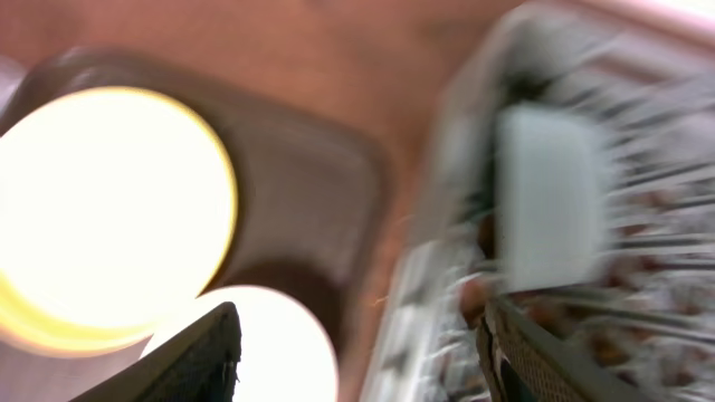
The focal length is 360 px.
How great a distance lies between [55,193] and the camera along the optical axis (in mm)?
275

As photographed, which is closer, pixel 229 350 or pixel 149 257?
pixel 229 350

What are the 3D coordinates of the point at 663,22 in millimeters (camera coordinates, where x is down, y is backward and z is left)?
(-175, -357, -307)

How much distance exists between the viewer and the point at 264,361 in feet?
0.86

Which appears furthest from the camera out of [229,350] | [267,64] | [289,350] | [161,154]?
[267,64]

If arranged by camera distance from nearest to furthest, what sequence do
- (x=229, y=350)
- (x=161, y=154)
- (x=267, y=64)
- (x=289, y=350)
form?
(x=229, y=350), (x=289, y=350), (x=161, y=154), (x=267, y=64)

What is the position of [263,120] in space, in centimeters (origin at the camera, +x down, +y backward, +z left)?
(-6.6, -30.0, 7.5)

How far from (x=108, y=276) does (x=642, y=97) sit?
41.7cm

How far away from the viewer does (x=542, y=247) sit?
20.8 centimetres

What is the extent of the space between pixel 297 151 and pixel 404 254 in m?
0.12

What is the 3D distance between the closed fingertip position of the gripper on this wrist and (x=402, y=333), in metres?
0.15

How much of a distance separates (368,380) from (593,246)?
178 mm

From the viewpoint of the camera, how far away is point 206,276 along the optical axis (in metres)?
0.27

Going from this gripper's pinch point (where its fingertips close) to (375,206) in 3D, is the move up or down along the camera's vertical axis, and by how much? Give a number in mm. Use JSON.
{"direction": "up", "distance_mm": 29}

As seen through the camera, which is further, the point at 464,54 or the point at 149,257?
the point at 464,54

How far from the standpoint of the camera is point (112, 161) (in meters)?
0.28

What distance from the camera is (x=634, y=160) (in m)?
0.30

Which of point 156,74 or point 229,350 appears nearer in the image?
point 229,350

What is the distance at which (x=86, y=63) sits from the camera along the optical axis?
0.30m

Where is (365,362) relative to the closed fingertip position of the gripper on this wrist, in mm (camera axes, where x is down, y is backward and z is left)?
(88, -178, -9)

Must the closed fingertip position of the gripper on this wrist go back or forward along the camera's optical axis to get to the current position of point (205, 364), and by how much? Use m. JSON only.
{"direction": "back", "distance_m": 0.021}

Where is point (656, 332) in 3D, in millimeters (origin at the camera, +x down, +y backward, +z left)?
(106, -287, -242)

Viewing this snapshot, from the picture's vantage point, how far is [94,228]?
0.901ft

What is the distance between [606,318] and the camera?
0.29m

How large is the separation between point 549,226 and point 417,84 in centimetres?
17.4

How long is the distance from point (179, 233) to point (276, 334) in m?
0.11

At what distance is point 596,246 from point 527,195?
5.2 centimetres
